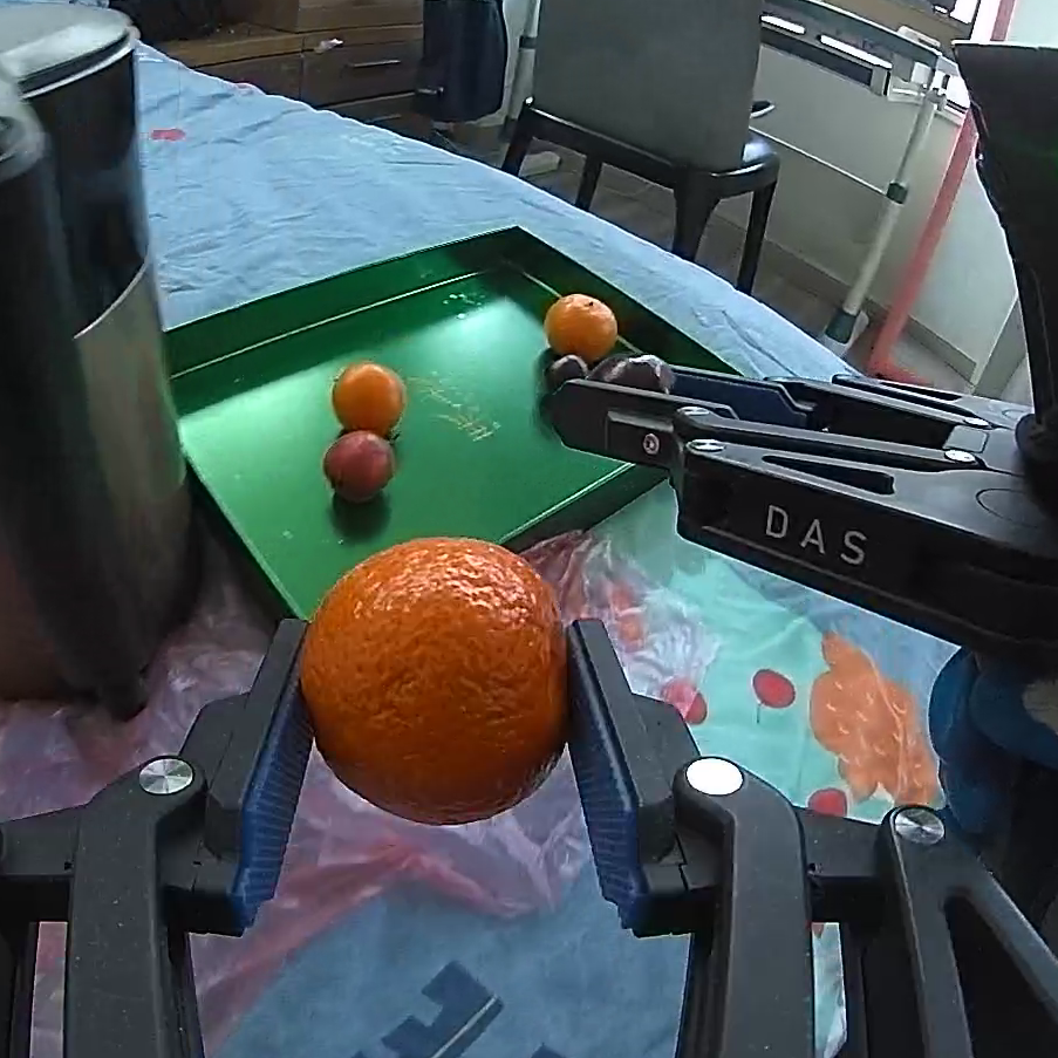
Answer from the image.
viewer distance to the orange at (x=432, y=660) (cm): 9.1
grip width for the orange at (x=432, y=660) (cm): 3.9
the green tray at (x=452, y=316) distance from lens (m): 0.470
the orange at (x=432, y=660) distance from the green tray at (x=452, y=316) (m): 0.397
